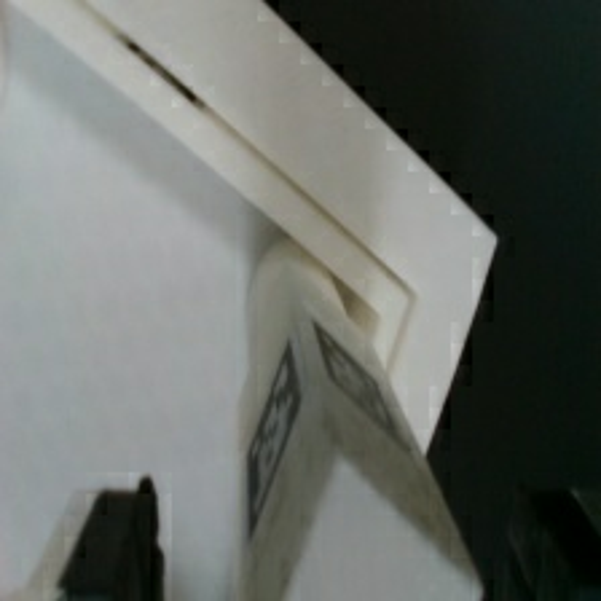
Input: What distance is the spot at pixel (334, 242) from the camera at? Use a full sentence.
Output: The z-distance from the camera to the spot at pixel (334, 242) is 0.127 m.
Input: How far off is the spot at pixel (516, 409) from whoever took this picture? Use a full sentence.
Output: From where the picture was taken, the spot at pixel (516, 409) is about 0.181 m away.
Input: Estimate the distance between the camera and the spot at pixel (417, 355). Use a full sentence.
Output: Looking through the camera, the spot at pixel (417, 355) is about 0.138 m away.
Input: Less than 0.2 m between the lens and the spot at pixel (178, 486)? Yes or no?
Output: Yes.
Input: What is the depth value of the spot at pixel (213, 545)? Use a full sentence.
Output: Seen from the camera, the spot at pixel (213, 545) lies at a depth of 0.164 m.
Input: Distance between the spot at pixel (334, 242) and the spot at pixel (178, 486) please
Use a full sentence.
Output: The vector from the spot at pixel (334, 242) to the spot at pixel (178, 486) has a length of 0.080 m.
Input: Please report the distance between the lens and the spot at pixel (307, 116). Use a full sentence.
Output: The distance from the camera to the spot at pixel (307, 116) is 0.119 m.
